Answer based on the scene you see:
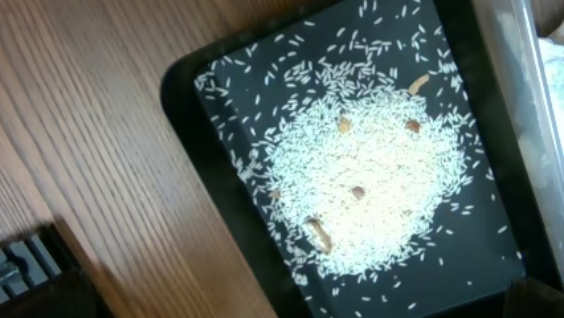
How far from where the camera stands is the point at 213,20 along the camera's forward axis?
283 mm

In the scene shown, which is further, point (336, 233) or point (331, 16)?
point (336, 233)

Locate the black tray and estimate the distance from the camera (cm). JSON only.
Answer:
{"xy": [219, 101], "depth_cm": 29.9}

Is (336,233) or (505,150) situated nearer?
(505,150)

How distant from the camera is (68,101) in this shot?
312 mm

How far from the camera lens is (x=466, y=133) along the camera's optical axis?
0.948 feet

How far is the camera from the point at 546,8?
259 millimetres

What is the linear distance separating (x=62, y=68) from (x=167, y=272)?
0.174 metres

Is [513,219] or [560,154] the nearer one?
[560,154]

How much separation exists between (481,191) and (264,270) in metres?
0.171

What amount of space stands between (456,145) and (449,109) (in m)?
0.026

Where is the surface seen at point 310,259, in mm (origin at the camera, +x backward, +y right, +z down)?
(-335, 22, 77)

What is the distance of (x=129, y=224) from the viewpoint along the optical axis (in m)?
0.343

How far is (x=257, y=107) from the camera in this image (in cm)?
29.7

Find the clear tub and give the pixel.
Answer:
(511, 60)

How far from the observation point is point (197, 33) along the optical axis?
287mm

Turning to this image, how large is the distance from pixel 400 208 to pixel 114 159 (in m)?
0.214

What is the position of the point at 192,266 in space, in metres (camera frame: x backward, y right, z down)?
(-0.352, -0.071, 0.086)

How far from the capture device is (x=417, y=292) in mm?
337
